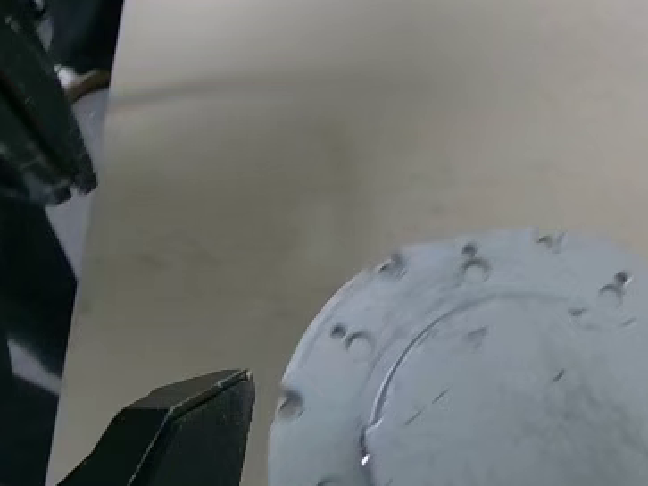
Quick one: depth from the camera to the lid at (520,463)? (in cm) 11.1
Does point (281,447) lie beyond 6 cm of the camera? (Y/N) Y
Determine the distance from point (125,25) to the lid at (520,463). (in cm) 29.5
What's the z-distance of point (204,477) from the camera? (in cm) 8.2
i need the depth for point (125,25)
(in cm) 34.3
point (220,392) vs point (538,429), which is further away point (538,429)
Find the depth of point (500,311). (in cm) 12.8
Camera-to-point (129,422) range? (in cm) 7.8
